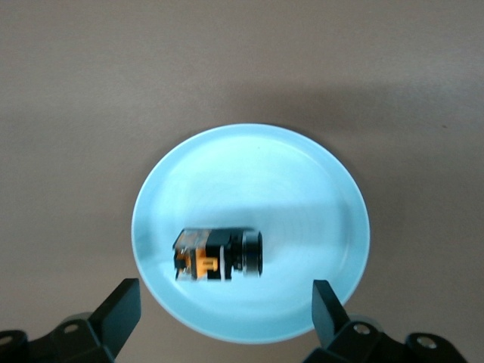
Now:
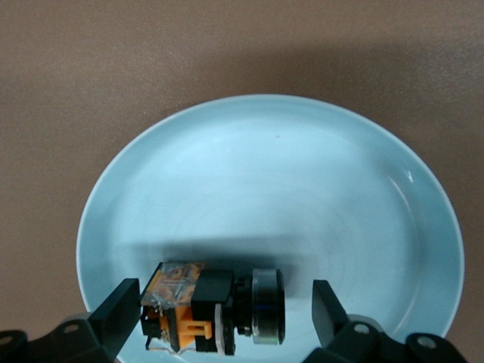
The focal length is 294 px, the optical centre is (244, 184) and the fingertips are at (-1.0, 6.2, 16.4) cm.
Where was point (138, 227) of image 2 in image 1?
[170, 204]
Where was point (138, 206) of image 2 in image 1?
[170, 191]
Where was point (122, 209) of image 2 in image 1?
[160, 193]
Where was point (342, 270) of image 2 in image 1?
[301, 233]
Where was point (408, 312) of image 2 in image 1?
[343, 261]
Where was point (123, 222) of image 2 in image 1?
[160, 201]
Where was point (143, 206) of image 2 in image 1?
[173, 191]
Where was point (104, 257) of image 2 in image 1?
[147, 225]
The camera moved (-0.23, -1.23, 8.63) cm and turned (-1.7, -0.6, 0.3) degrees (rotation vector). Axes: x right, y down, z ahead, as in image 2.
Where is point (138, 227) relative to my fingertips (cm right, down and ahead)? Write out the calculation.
Same point in image 1: (170, 204)
Lens distortion: small
Corrected for the turn = (170, 204) rotated by (1.7, 0.6, -0.3) degrees = (173, 196)
Shift in x = 173 - 138 = 35 px
Pixels from centre = 173 - 244 = -71 px
Depth = (focal length * move right - pixels from centre * move ahead) / shift = (294 * (-0.23) - (-71) * 8.63) / 35 = (-67.62 - (-612.73)) / 35 = 545.11 / 35 = 15.6 cm
Right of the camera = (x - centre x) * depth / focal length = (138 - 244) * 15.6 / 294 = -5.6 cm
Down from the camera = (y - centre y) * depth / focal length = (227 - 184) * 15.6 / 294 = 2.3 cm
Offset = (right, down, depth) - fingertips = (-5.6, 2.3, 15.6) - (-1.0, 6.2, 16.4) = (-4.6, -3.9, -0.8) cm
Between the fingers? no
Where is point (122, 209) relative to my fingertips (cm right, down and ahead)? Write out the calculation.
Same point in image 1: (160, 193)
Lens distortion: small
Corrected for the turn = (160, 193) rotated by (1.7, 0.6, -0.3) degrees = (163, 185)
Shift in x = 163 - 122 = 41 px
Pixels from centre = 163 - 244 = -81 px
Depth = (focal length * move right - pixels from centre * move ahead) / shift = (294 * (-0.23) - (-81) * 8.63) / 41 = (-67.62 - (-699.03)) / 41 = 631.41 / 41 = 15.4 cm
Right of the camera = (x - centre x) * depth / focal length = (122 - 244) * 15.4 / 294 = -6.4 cm
Down from the camera = (y - centre y) * depth / focal length = (209 - 184) * 15.4 / 294 = 1.3 cm
Offset = (right, down, depth) - fingertips = (-6.4, 1.3, 15.4) - (-1.0, 6.2, 16.4) = (-5.4, -4.9, -1.0) cm
Between the fingers? no
